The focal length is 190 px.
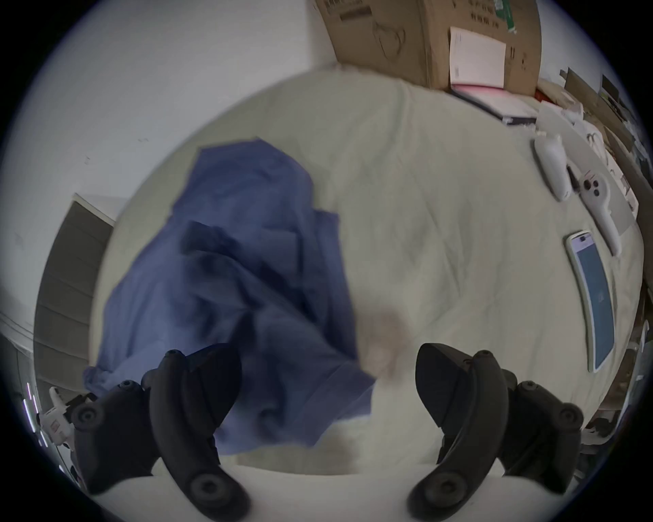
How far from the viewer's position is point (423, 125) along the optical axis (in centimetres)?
17.5

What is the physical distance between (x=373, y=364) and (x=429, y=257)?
80 mm

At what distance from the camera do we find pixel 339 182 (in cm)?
16.8

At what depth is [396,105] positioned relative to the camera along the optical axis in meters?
0.205

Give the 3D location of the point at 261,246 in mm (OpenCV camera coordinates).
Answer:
(-51, -12, 144)

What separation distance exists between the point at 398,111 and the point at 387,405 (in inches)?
12.29

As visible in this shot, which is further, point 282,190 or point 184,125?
point 184,125

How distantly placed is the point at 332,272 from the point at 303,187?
90mm

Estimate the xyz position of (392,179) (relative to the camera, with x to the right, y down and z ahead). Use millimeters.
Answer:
(58, -72, 154)

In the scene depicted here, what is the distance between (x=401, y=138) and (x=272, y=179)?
14.6 cm

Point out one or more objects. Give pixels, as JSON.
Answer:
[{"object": "phone", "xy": [593, 304]}]

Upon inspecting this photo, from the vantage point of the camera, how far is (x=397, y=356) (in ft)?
0.340

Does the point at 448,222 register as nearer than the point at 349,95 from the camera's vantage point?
Yes

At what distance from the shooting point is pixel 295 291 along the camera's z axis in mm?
140

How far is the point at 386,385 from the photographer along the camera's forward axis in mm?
98

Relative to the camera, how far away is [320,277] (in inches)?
5.50

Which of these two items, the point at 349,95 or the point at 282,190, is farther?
the point at 349,95

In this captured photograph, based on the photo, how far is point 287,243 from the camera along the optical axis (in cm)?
15.1
